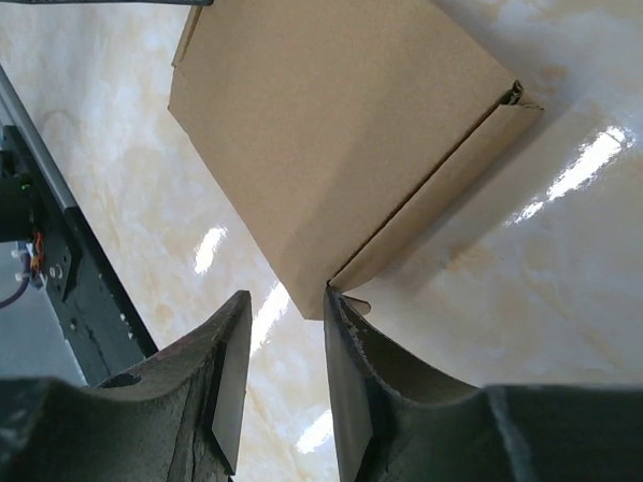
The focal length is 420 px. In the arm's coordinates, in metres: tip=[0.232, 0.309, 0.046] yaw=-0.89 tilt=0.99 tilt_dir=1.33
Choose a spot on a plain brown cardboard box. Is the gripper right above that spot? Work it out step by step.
Plain brown cardboard box: pixel (340, 109)
Going straight down, the gripper lands at: (301, 295)
Offset right in the picture ≈ 0.017 m
Offset up in the picture ≈ 0.064 m
Picture right, in the arm's axes = (cos(yaw), sin(yaw)) = (cos(-0.89), sin(-0.89)) = (0.629, -0.777)
Picture up, in the arm's axes = (-sin(yaw), cos(yaw)) = (0.777, 0.629)
Move = offset right × picture right + offset up × picture up = 0.017 × (0.629, -0.777) + 0.064 × (0.777, 0.629) = (0.060, 0.027) m
Goal = tip + move = (0.232, 0.309) + (0.060, 0.027) = (0.292, 0.336) m
Length of the move = √(0.060² + 0.027²) = 0.066 m
Lined up (within 0.02 m)? 0.066 ≥ 0.02, so no
